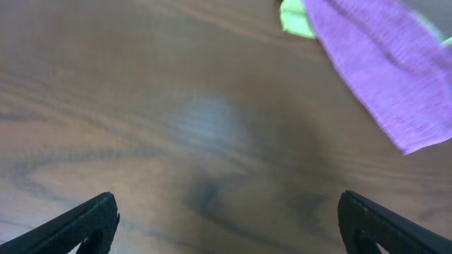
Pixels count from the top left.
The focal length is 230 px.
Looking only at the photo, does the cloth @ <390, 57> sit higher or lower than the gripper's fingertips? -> Higher
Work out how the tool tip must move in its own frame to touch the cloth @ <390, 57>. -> 23.0 cm right / 2.7 cm up / 25.7 cm forward
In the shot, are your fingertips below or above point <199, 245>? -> Above
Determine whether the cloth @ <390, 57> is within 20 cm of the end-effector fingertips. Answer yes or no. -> No
